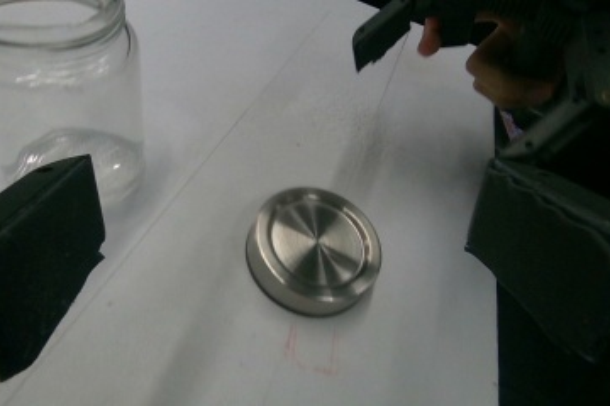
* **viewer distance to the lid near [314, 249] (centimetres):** 19
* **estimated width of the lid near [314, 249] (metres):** 0.07
